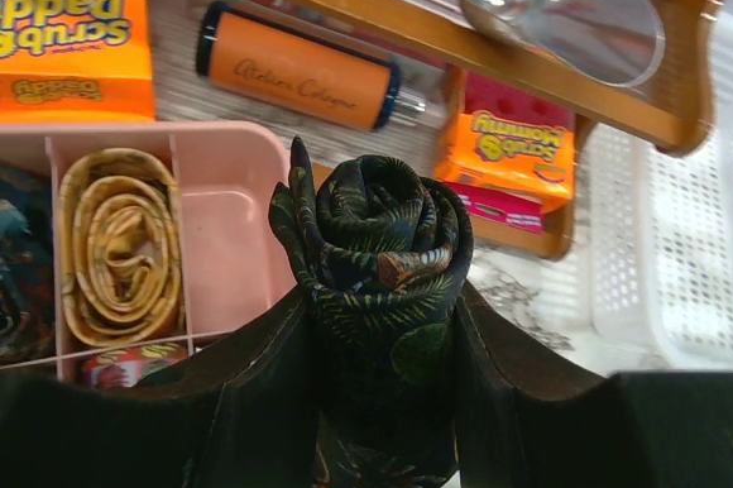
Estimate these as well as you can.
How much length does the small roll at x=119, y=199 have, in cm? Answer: Looks like 10.8 centimeters.
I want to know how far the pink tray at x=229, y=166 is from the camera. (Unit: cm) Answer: It's roughly 32.3 centimeters from the lens.
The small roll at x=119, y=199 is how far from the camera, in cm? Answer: I'd say 28.6 centimeters.
